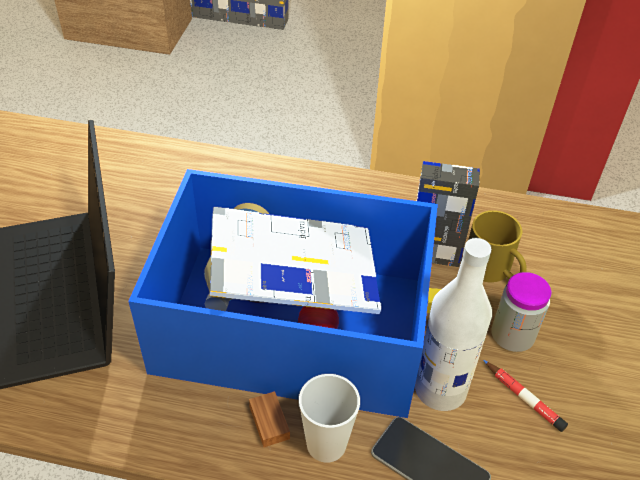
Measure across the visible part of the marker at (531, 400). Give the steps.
Physical size ≈ 14.7 cm
Opposite edges: (483, 360), (565, 428)
Size in the image = √((565 - 483)² + (428 - 360)²) = 107 px
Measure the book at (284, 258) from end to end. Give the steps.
Physical size ≈ 23.2 cm
Opposite edges: (211, 251), (374, 268)
Size in the image = √((374 - 211)² + (268 - 251)²) = 164 px
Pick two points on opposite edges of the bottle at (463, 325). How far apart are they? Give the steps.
Physical size ≈ 7.3 cm
Opposite edges: (430, 315), (486, 333)
Size in the image = √((486 - 430)² + (333 - 315)²) = 59 px
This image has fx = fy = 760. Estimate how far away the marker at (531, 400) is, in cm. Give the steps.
Depth = focal length · physical size / size in the image = 760 · 14.7 / 107 = 104.4 cm
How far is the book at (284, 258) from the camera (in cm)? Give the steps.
Depth = focal length · physical size / size in the image = 760 · 23.2 / 164 = 107.5 cm
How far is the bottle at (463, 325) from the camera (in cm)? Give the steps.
Depth = focal length · physical size / size in the image = 760 · 7.3 / 59 = 94.0 cm
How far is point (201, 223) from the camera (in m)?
1.23
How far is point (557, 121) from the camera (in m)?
2.51
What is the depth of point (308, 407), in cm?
99.5
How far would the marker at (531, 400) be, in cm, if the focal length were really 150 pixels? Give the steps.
Depth = focal length · physical size / size in the image = 150 · 14.7 / 107 = 20.6 cm
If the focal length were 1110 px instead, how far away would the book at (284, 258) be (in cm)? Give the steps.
Depth = focal length · physical size / size in the image = 1110 · 23.2 / 164 = 157.0 cm
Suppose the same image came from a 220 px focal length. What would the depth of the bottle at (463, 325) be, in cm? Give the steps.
Depth = focal length · physical size / size in the image = 220 · 7.3 / 59 = 27.2 cm
